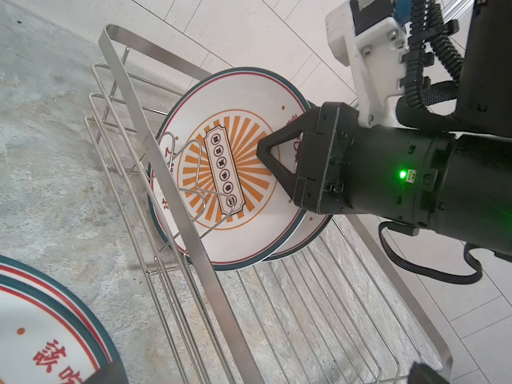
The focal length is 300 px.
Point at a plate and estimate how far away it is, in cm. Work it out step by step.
Pixel: (241, 103)
Edges: (212, 76), (285, 240)
Size in pixels = sqrt((285 - 212)^2 + (240 - 76)^2) = 180 px
Physical size: about 17.5 cm
Depth = focal length * physical size / size in pixels = 300 * 17.5 / 180 = 29.2 cm
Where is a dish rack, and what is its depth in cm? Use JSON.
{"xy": [322, 328], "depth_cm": 40.7}
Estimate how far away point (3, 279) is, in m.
0.168
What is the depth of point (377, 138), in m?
0.188
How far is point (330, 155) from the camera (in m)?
0.183
